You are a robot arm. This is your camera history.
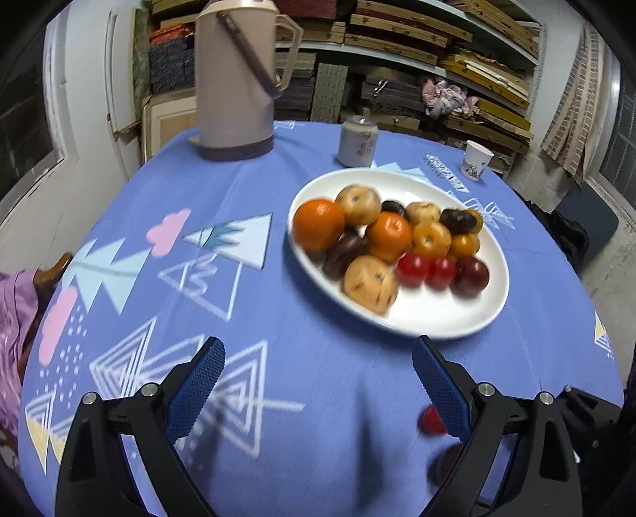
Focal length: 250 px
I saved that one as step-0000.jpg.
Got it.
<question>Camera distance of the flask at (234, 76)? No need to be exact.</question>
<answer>Its depth is about 28 centimeters.</answer>
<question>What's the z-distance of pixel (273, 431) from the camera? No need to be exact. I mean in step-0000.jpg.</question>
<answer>It's about 14 centimeters away.</answer>
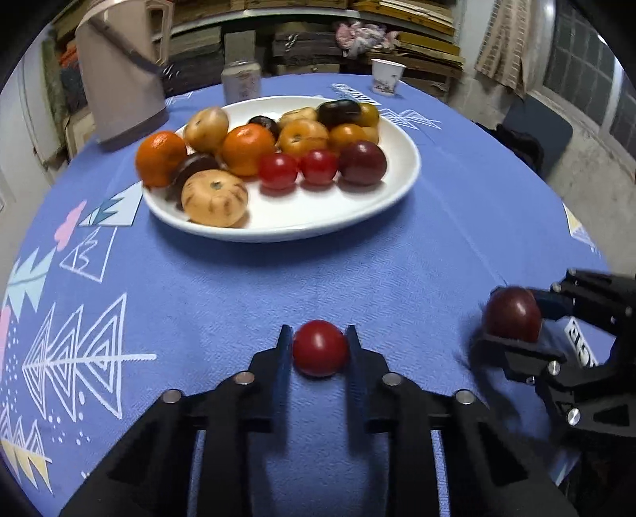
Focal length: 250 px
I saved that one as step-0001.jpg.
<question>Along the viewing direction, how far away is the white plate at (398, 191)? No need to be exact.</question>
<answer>About 15 centimeters from the camera.</answer>
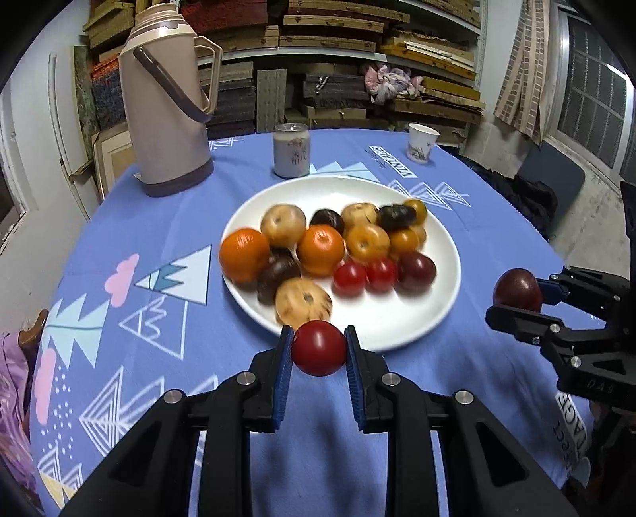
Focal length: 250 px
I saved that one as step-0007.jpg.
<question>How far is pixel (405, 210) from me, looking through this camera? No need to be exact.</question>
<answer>I'd say 24 centimeters.</answer>
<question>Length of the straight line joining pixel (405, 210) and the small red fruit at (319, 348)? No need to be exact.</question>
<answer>19 centimeters</answer>
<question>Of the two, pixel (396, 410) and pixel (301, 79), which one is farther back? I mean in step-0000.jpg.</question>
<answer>Pixel (301, 79), it's more distant.</answer>
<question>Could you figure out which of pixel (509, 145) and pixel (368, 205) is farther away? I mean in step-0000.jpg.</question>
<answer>Pixel (509, 145) is more distant.</answer>
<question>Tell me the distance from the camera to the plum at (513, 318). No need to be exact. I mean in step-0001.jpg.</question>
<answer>The depth is 9 centimeters.</answer>
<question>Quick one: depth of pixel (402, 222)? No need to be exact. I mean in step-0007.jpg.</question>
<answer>It's 24 centimeters away.</answer>
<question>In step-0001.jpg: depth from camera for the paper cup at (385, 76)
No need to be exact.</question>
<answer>Close to 38 centimeters.</answer>
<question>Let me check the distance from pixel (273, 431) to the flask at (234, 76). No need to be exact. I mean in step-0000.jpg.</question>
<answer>That's roughly 46 centimeters.</answer>
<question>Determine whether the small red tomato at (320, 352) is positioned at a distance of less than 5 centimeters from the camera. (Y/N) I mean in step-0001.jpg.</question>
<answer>N.</answer>
